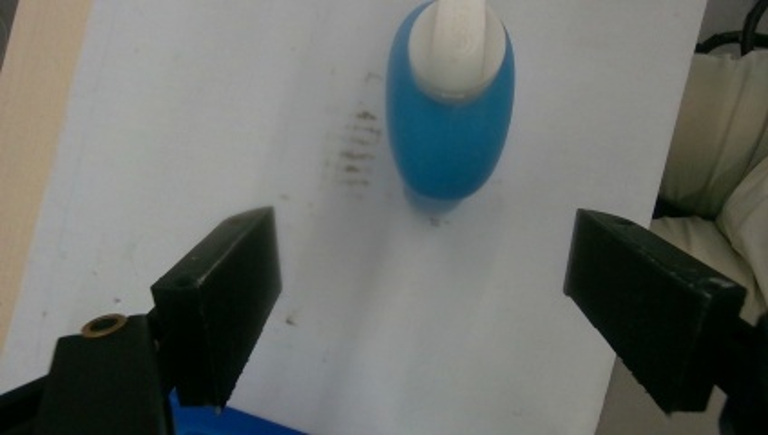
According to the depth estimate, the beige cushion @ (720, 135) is 0.42 m from the camera.
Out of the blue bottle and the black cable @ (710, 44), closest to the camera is the blue bottle.
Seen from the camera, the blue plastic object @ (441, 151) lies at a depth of 0.15 m.
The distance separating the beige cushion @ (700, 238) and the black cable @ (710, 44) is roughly 0.68 m.
